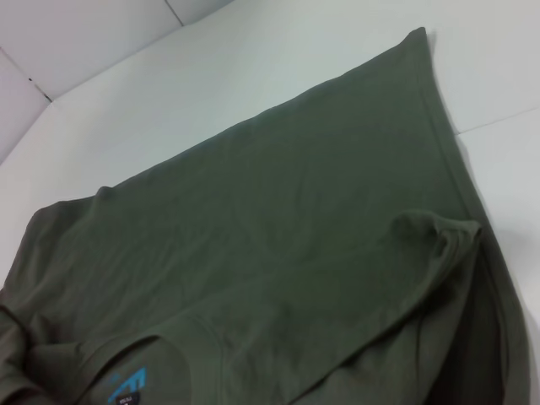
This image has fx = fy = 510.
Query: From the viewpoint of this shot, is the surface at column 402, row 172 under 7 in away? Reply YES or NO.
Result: NO
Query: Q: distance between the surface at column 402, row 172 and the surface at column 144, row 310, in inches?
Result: 9.1 in
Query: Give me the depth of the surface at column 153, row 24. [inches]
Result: 39.2 in
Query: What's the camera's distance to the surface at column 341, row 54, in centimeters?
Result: 55.4 cm
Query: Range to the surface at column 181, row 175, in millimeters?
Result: 556 mm
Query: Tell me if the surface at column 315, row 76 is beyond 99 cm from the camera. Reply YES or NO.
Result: NO
